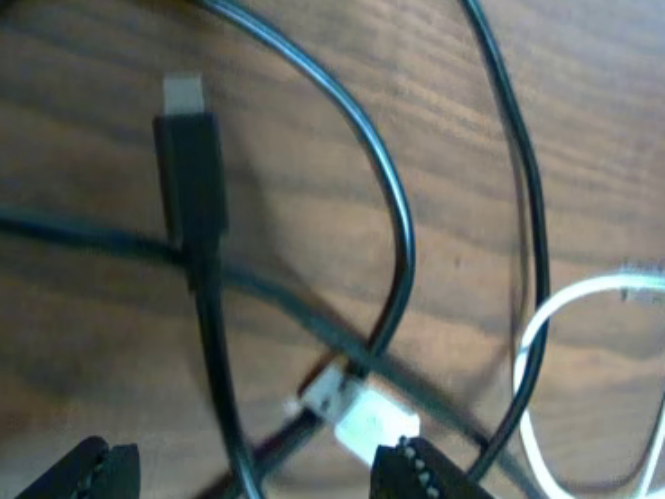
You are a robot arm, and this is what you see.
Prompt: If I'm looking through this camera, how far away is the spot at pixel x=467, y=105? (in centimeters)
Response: About 18.8 cm.

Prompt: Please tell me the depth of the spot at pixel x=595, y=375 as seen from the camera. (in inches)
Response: About 9.1 in.

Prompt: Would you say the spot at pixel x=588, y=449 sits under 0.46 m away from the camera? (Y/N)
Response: Y.

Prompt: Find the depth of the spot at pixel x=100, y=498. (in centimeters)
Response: About 7.2 cm.

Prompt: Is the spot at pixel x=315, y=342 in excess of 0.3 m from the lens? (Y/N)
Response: N.

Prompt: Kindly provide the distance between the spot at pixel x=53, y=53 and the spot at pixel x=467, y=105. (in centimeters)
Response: About 12.3 cm.

